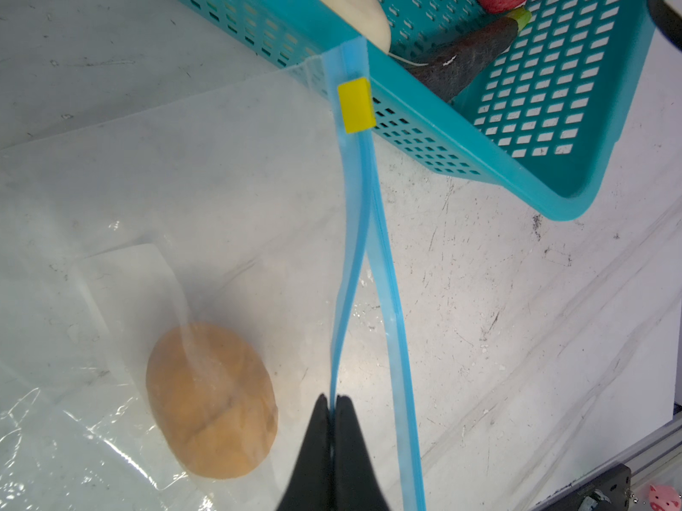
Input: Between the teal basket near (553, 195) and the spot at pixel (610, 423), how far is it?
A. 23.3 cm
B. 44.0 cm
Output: B.
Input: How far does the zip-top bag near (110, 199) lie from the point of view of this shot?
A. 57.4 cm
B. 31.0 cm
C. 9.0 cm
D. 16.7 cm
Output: D.
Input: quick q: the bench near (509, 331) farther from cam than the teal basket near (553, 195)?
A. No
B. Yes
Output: B.
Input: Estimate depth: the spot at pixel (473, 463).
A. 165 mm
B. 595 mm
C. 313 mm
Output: C.
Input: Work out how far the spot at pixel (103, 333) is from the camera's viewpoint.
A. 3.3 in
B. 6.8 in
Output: B.
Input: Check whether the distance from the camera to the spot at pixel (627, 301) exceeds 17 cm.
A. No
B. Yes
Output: B.
